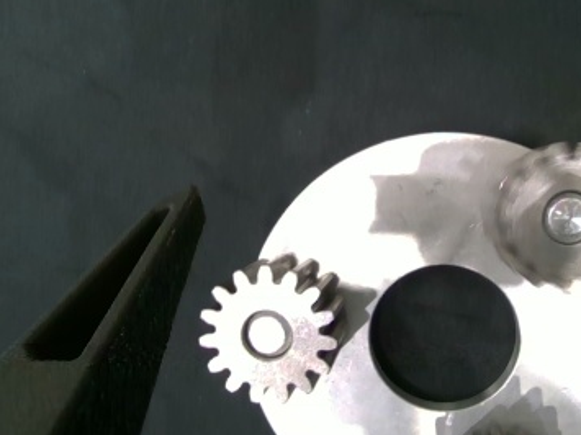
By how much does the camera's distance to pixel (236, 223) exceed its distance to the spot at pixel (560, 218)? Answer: 0.054 metres.
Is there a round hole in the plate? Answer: Yes, the plate has a large round hole in it.
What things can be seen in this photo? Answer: Metal gears, a round metal plate, a black pointed finger and a dark surface
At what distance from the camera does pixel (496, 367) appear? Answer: 0.175 metres.
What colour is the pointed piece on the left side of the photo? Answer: Black
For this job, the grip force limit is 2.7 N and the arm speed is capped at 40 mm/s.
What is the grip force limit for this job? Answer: 2.7 N
